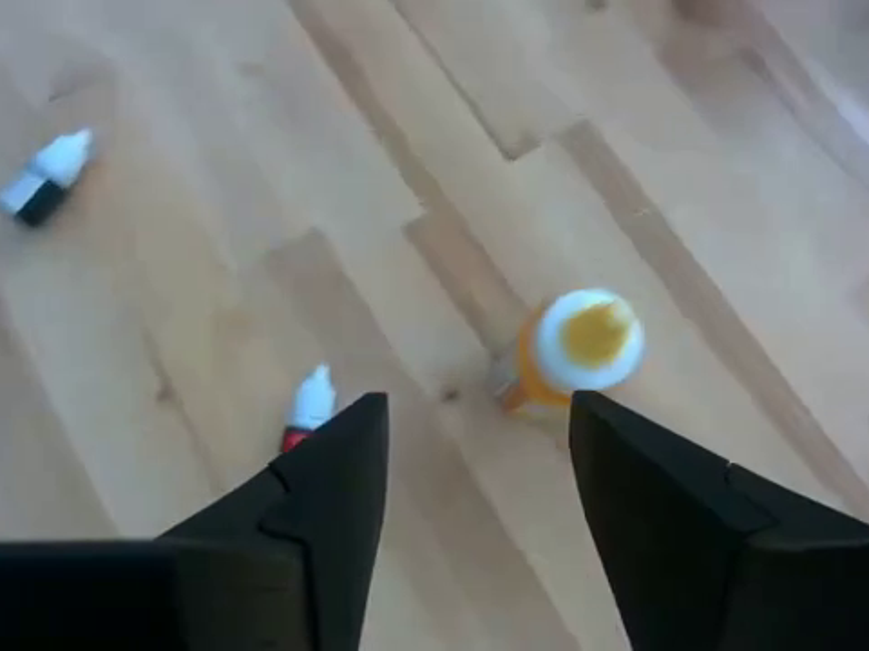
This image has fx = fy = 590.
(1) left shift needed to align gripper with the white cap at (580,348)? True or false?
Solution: False
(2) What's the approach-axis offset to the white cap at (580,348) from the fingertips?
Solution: 4.2 cm
